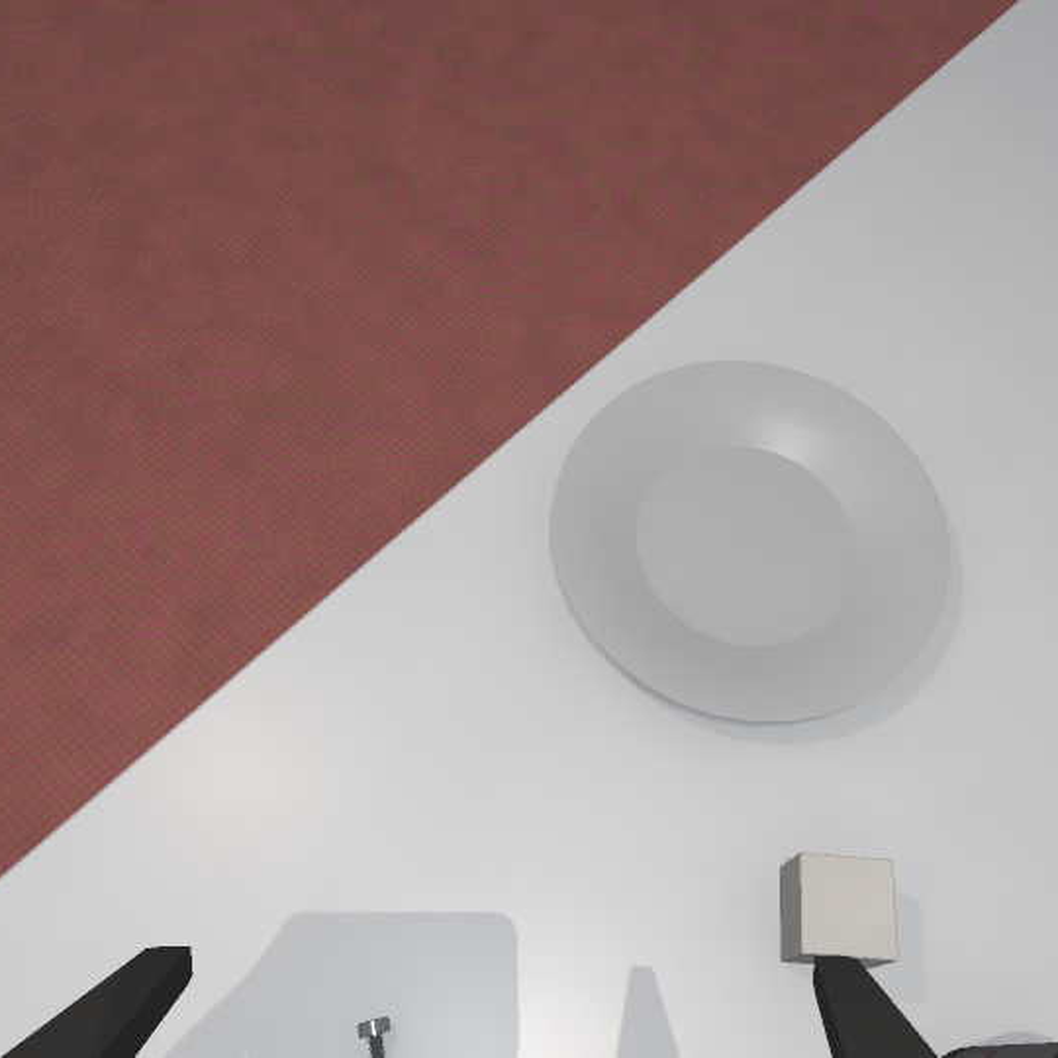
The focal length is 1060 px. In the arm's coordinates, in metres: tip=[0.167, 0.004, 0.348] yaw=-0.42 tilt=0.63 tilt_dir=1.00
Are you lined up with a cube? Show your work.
Cube: at (837, 910)
Where the gripper would land if lowered vertically: (508, 1027)
Gap right in the image ≈ 0.118 m
Gap up in the image ≈ 0.040 m
Image right, in the arm's axes = (cos(yaw), sin(yaw)) = (cos(-0.42), sin(-0.42)) = (0.913, -0.408)
Image up, in the arm's axes = (-sin(yaw), cos(yaw)) = (0.408, 0.913)
Move = gap right × image right + gap up × image up = 0.118 × (0.913, -0.408) + 0.040 × (0.408, 0.913) = (0.124, -0.012) m
New position = tip + move = (0.167, 0.004) + (0.124, -0.012) = (0.291, -0.008) m
Length of the move = √(0.124² + (-0.012)²) = 0.125 m
Lined up (within 0.02 m)? 0.125 ≥ 0.02, so no
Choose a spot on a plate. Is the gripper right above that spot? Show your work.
Plate: at (751, 541)
Where the gripper would land if lowered vertically: (508, 1027)
Gap right in the image ≈ 0.099 m
Gap up in the image ≈ 0.204 m
Image right, in the arm's axes = (cos(yaw), sin(yaw)) = (cos(-0.42), sin(-0.42)) = (0.913, -0.408)
Image up, in the arm's axes = (-sin(yaw), cos(yaw)) = (0.408, 0.913)
Move = gap right × image right + gap up × image up = 0.099 × (0.913, -0.408) + 0.204 × (0.408, 0.913) = (0.174, 0.146) m
New position = tip + move = (0.167, 0.004) + (0.174, 0.146) = (0.341, 0.150) m
Length of the move = √(0.174² + 0.146²) = 0.227 m
Lined up (within 0.02 m)? 0.227 ≥ 0.02, so no
